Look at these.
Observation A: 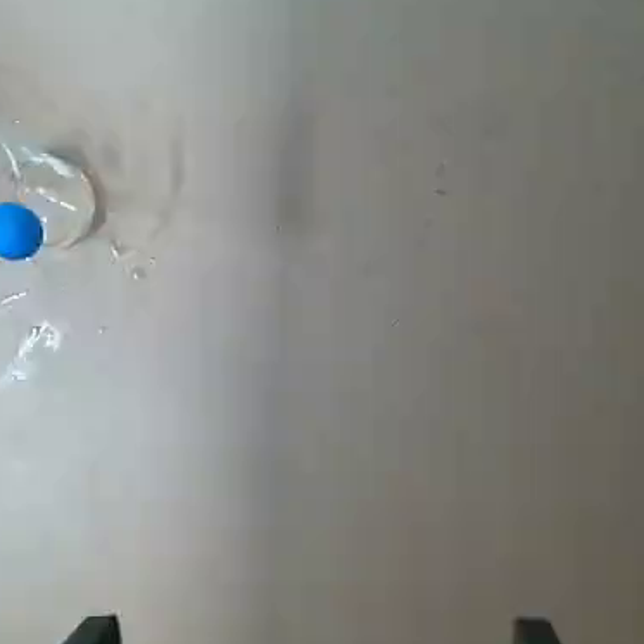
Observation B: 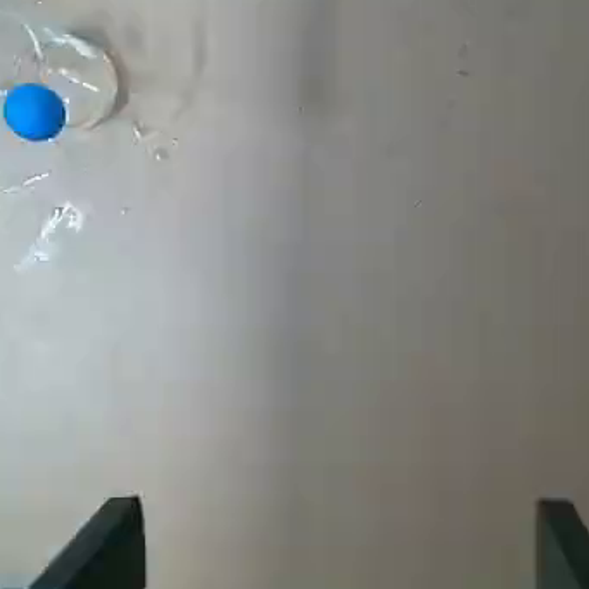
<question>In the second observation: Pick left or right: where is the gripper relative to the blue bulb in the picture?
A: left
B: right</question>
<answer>B</answer>
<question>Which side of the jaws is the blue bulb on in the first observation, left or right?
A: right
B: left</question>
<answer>B</answer>
